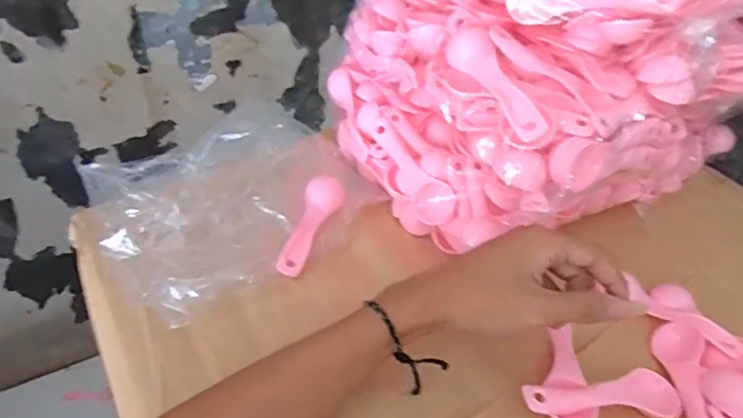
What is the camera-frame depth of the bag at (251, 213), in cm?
48.1
